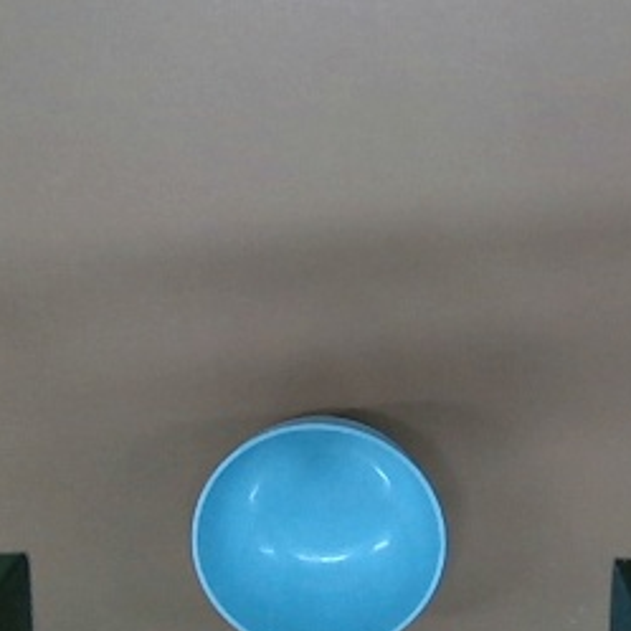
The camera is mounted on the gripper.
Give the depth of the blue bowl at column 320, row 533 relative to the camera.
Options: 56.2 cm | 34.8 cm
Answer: 56.2 cm
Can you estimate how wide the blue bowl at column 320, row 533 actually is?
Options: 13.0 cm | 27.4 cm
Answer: 13.0 cm
